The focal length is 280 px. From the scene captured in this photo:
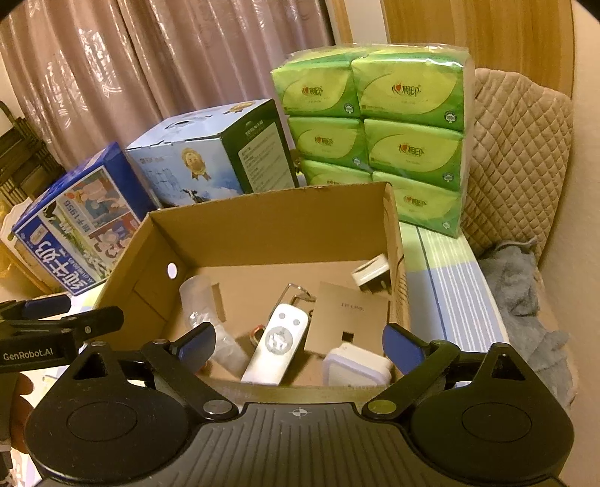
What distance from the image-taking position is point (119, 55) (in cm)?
86.8

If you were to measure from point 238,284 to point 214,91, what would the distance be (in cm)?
115.8

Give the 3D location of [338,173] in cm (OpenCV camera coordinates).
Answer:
(5.8, -13.0, 40.9)

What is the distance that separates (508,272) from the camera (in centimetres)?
51.9

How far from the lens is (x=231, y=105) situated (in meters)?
0.384

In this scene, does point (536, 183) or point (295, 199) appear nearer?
point (295, 199)

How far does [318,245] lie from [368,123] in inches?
6.72

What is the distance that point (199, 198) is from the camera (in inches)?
16.38

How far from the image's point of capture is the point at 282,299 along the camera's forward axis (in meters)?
0.365

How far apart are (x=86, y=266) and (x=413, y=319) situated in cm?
58.1

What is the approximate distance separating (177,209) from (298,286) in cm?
19.3

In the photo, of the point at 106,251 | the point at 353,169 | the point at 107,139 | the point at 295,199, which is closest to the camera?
the point at 295,199

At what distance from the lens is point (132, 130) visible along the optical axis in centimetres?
118.3

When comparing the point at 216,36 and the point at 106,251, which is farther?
the point at 216,36

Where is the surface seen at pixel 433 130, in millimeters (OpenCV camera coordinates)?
(150, -145, 266)

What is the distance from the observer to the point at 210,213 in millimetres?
343

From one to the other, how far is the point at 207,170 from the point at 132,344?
25.6cm

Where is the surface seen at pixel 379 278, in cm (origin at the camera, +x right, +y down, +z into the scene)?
(9.7, 2.4, 33.6)

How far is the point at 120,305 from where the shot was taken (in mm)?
298

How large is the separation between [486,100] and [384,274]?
0.388 m

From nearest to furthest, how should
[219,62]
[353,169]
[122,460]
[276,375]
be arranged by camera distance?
[122,460] → [276,375] → [353,169] → [219,62]

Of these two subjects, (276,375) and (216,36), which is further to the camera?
(216,36)

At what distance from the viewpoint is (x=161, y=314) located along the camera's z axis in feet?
1.219
